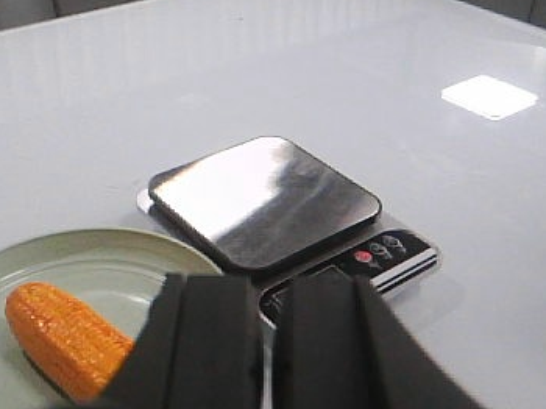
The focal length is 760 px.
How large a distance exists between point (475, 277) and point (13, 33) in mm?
651

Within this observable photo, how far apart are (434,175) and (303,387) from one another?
0.607 meters

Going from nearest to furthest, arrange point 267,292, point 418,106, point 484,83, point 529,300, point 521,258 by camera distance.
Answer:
point 267,292
point 529,300
point 521,258
point 418,106
point 484,83

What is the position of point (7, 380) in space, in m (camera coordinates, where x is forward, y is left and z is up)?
(0.457, 0.155, -0.102)

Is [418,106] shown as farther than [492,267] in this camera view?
Yes

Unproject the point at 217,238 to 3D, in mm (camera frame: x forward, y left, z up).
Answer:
(528, 38, -23)

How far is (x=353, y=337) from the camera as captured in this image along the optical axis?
9.9 cm

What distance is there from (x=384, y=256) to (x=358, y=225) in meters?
0.030

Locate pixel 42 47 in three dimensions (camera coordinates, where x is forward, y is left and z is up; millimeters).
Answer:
(900, 273, 186)

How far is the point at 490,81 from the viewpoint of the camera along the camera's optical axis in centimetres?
84.3

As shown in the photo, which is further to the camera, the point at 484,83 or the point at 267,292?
the point at 484,83

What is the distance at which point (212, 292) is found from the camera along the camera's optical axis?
0.107 m

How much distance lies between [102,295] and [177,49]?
45.4cm

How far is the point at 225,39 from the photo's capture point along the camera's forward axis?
0.929 m

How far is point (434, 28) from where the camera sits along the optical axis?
97.4 centimetres

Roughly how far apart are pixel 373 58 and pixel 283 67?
0.112 metres

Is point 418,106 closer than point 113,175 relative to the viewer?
No

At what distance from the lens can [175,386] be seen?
88 millimetres

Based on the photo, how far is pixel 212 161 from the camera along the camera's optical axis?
61.4 centimetres

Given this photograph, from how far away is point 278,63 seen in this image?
875mm

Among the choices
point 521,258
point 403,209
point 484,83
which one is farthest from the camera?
point 484,83

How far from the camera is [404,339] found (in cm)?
9.3

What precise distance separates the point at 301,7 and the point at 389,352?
3.244 ft
